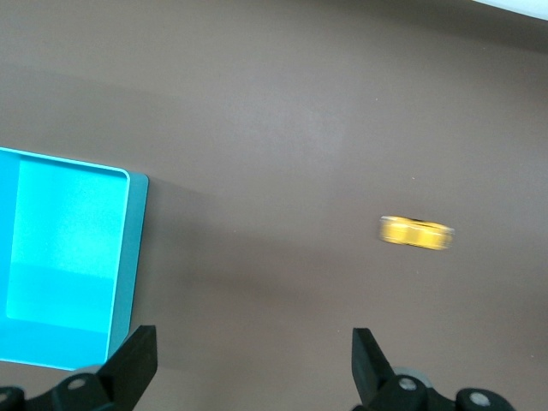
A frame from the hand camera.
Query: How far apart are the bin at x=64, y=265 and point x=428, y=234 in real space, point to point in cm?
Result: 64.9 cm.
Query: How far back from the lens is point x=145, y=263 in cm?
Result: 58.8 cm.
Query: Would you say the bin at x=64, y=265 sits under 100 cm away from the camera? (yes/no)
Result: Yes.
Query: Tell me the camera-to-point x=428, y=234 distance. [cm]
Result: 58.3 cm.
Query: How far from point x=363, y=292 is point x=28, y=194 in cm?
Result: 61.4 cm.
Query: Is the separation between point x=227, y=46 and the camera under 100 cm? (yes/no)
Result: Yes.
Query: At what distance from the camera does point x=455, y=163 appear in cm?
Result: 57.0 cm.
